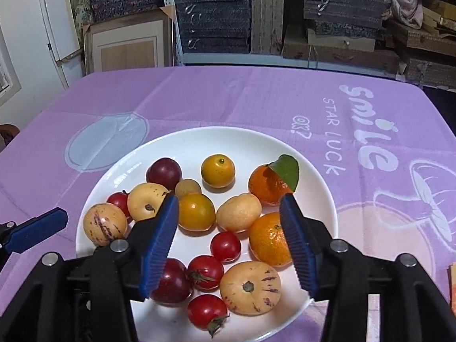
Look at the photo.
Operator: What's the grasp width for the small cherry tomato seen at (225, 246) (inches)? Number only.
Robot: 1.1
Operator: Between the leafy mandarin seen at (269, 185) and the small cherry tomato seen at (225, 246), how far is it (inches)? Number only.
Robot: 2.6
